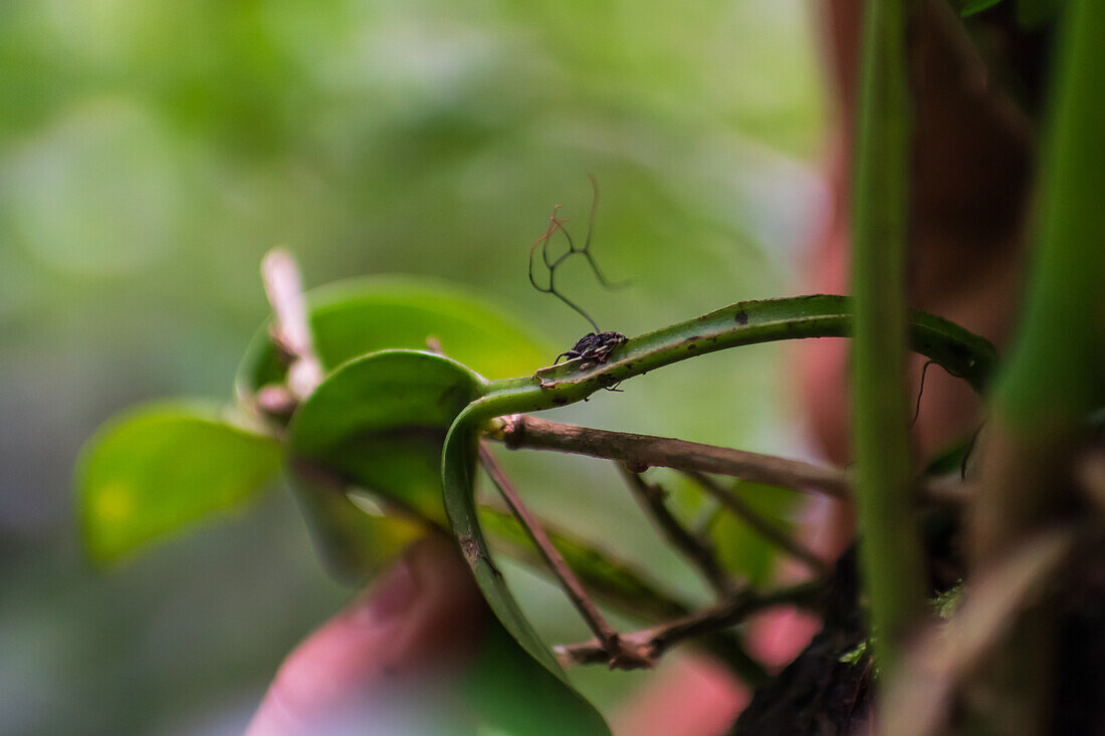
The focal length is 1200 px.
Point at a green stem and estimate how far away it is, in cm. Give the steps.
Position in the image: (640, 361)
Edge pixels: (445, 498), (936, 317)
Size in pixels = sqrt((936 - 445)^2 + (498 - 317)^2) = 523 px
Real size: about 6.0 cm
Depth = focal length * real size / size in pixels = 1200 * 6.0 / 523 = 13.8 cm
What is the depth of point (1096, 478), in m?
0.112
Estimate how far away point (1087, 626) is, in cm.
12.5
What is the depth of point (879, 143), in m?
0.127
